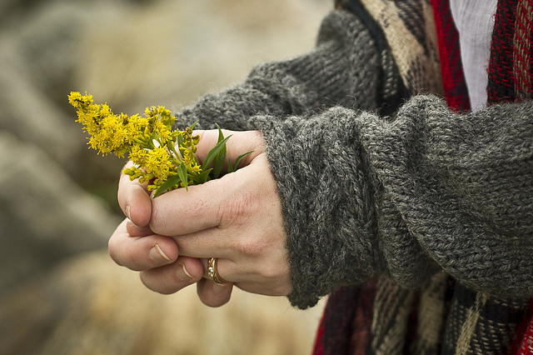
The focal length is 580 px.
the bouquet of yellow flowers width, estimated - 0.049 m
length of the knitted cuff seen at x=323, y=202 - 0.112 m
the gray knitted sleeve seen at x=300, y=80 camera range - 0.481 m
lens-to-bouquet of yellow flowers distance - 0.388 m
